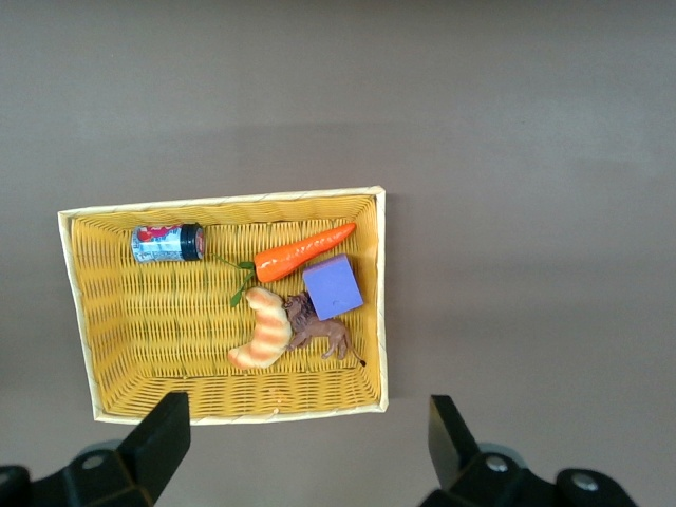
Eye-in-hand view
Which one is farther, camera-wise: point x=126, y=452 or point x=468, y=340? point x=468, y=340
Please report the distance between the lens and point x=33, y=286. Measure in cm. 56.1 cm
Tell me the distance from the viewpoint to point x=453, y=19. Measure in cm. 51.8 cm
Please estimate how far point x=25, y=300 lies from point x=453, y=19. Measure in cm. 68.9 cm
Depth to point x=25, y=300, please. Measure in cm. 56.4 cm
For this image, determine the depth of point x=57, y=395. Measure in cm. 58.7 cm
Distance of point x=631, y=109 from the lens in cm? 54.0 cm
